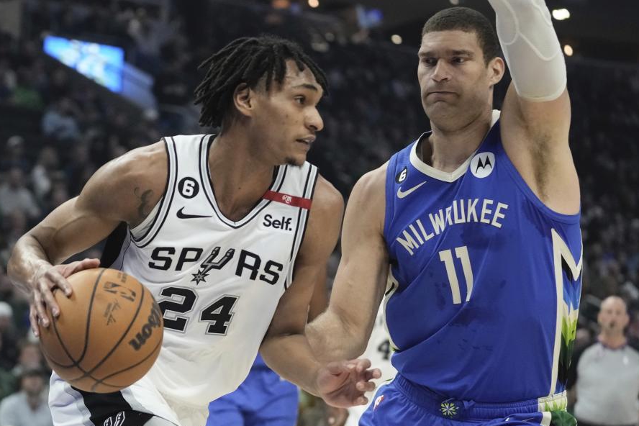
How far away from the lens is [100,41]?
18397mm

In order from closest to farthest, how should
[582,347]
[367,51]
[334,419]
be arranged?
[334,419] → [582,347] → [367,51]

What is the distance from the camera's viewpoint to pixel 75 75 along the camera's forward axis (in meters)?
17.7

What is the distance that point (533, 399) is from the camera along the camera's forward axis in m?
3.22

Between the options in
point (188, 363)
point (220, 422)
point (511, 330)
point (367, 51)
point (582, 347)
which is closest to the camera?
point (511, 330)

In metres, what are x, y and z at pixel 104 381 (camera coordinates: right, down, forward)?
(-0.71, 0.56, 3.24)

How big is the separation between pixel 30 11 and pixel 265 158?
50.9ft

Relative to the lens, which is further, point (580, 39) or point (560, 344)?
point (580, 39)

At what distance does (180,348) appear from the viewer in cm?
377

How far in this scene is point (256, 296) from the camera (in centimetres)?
381

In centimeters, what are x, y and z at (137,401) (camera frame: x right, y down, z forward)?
(-66, 69, 357)

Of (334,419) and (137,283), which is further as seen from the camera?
(334,419)

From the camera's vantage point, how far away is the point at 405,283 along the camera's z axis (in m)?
3.46

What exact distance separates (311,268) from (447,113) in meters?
0.92

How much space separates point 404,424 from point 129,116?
15.4m

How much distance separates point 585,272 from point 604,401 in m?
9.54

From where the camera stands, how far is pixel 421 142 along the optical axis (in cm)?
368

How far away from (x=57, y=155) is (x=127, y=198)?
999 cm

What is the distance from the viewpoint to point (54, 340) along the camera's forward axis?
10.4 feet

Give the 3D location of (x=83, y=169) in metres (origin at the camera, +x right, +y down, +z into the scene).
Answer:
(-3.03, -0.56, 12.49)

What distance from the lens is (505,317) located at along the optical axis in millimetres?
3205

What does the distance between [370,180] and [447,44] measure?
59 cm

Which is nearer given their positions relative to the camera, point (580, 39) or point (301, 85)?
point (301, 85)
